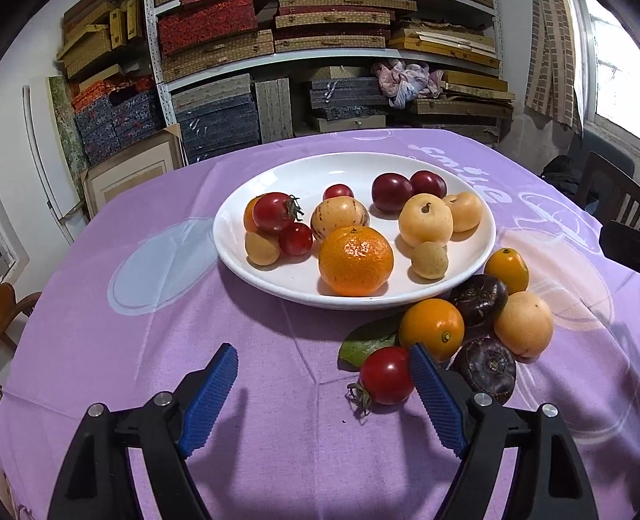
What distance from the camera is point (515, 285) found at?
0.480 ft

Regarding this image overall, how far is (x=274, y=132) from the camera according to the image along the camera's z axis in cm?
118.6

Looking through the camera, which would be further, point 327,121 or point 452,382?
point 327,121

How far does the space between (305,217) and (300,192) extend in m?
0.05

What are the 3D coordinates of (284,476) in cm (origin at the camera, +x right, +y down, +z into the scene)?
(-1.9, 10.8, 9.7)

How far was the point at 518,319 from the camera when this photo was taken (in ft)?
0.40

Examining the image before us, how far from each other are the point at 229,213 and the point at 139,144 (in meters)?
1.19

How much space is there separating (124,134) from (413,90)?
1487 millimetres

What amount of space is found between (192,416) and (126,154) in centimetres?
141.1

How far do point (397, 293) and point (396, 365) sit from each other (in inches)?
2.55

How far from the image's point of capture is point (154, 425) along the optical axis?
0.174 ft

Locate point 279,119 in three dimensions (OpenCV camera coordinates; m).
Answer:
(-0.202, -0.700, 1.152)

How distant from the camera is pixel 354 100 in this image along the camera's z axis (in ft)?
3.65

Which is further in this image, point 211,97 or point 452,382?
point 211,97

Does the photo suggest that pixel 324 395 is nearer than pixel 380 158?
Yes

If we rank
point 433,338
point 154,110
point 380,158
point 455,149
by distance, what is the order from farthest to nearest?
1. point 154,110
2. point 455,149
3. point 380,158
4. point 433,338

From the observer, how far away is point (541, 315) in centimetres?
11.6

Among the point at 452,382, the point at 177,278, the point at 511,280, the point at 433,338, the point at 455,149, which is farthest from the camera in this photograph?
the point at 455,149

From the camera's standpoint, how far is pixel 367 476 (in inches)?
3.68

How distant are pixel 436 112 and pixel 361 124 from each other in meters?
0.40

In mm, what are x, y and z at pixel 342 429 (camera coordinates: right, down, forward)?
(12, 88, 115)

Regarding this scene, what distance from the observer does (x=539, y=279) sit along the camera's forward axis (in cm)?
17.3

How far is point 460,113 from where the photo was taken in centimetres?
107.7
